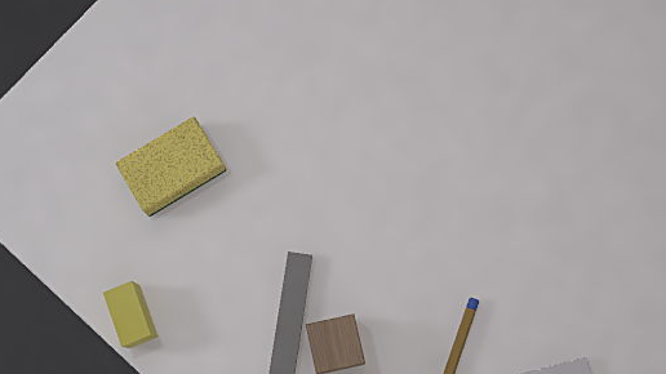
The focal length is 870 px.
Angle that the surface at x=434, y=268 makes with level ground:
0°
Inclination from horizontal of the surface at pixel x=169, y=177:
0°
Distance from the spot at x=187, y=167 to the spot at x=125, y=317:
16 cm
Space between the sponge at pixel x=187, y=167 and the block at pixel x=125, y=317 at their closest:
7 cm
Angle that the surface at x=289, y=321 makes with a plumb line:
90°
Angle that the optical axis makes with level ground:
77°
